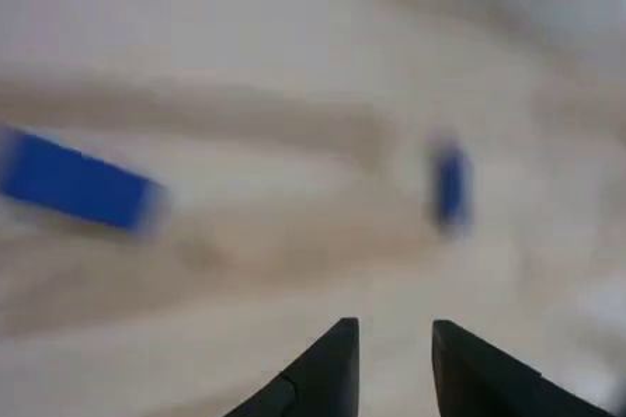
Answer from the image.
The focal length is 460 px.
Prompt: Let me know the depth of the small eraser block seen at (52, 177).
Response: The camera sees the small eraser block seen at (52, 177) at a depth of 14.5 centimeters.

Prompt: What gripper opening do I need for the small eraser block seen at (52, 177)?
Response: Measured across, the small eraser block seen at (52, 177) comes to 2.0 centimeters.

